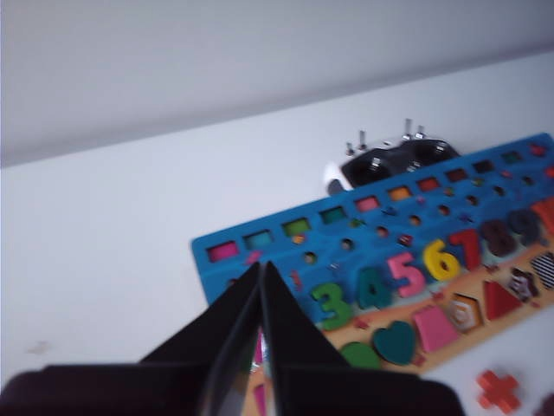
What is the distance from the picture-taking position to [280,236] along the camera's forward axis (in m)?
0.409

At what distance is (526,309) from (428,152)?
208 mm

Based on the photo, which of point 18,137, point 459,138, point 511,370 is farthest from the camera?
point 459,138

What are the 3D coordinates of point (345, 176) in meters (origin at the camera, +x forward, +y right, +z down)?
(0.462, 0.072, -0.039)

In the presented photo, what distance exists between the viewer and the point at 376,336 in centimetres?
37.3

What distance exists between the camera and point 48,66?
0.420 m

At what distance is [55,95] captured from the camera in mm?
447

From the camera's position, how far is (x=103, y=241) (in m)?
0.432

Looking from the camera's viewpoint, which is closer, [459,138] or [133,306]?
[133,306]

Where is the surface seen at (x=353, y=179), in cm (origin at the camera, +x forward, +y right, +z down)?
(46.4, 8.2, -3.5)

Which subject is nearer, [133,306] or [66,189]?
[133,306]

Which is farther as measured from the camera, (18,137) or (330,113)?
(330,113)

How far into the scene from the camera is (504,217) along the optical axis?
462 millimetres

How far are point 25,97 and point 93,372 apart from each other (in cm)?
48.8

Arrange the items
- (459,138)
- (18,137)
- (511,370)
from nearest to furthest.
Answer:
(511,370) < (18,137) < (459,138)

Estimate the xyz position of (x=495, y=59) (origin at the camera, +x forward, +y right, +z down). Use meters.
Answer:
(0.707, 0.378, -0.268)

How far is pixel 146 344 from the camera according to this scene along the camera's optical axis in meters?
0.372

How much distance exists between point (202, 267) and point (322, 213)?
0.140m

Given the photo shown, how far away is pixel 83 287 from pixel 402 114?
0.510 m

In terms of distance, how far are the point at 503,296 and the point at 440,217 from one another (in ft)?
0.340

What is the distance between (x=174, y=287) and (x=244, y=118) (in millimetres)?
286

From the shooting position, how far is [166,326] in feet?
1.271

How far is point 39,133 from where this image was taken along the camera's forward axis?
47.0 cm
